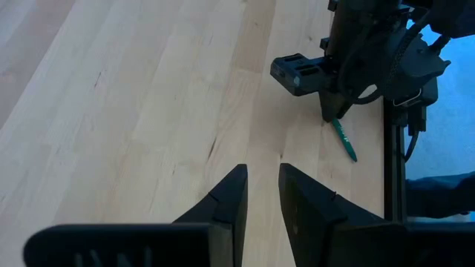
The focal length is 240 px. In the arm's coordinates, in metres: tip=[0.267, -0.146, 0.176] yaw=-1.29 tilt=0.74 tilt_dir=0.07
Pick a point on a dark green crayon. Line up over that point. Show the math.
Dark green crayon: at (335, 122)
Where the gripper would land: (219, 209)
Gap right in the picture ≈ 0.156 m
Gap up in the picture ≈ 0.115 m
Picture right, in the arm's axes = (cos(yaw), sin(yaw)) = (cos(-1.29), sin(-1.29)) = (0.277, -0.961)
Picture up, in the arm's axes = (-sin(yaw), cos(yaw)) = (0.961, 0.277)
Move = gap right × picture right + gap up × picture up = 0.156 × (0.277, -0.961) + 0.115 × (0.961, 0.277) = (0.154, -0.118) m
New position = tip + move = (0.267, -0.146) + (0.154, -0.118) = (0.421, -0.264) m
Length of the move = √(0.154² + (-0.118)²) = 0.194 m
Lined up to begin with (within 0.02 m)? 0.194 ≥ 0.02, so no
